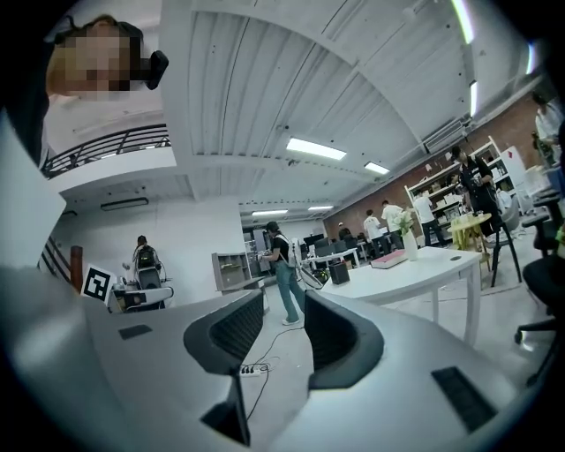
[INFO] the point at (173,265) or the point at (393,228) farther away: point at (393,228)
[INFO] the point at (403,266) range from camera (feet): 2.0
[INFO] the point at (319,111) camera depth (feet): 5.4
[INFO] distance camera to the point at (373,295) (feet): 1.4
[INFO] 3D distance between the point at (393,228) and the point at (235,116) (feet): 13.9
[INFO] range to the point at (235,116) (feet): 4.8
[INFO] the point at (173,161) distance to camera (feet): 5.3
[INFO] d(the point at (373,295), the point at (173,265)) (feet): 10.5
